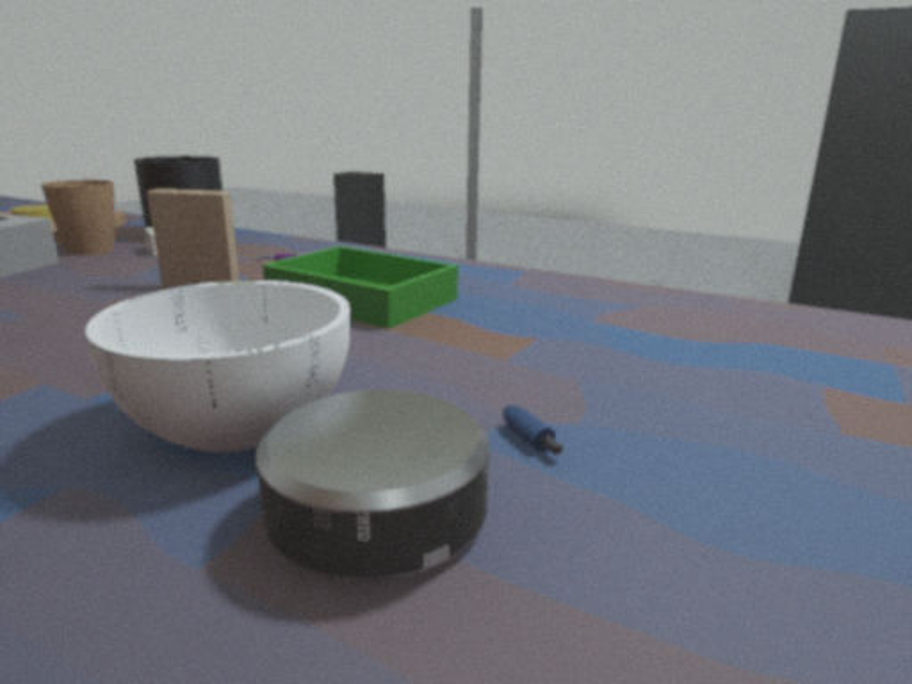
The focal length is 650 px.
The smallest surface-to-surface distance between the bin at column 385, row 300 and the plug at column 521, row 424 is 6.2 in.
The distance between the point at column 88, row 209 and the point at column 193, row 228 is 7.5 in.
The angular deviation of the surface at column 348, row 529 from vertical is 0 degrees.
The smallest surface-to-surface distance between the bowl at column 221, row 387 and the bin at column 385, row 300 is 4.0 in.
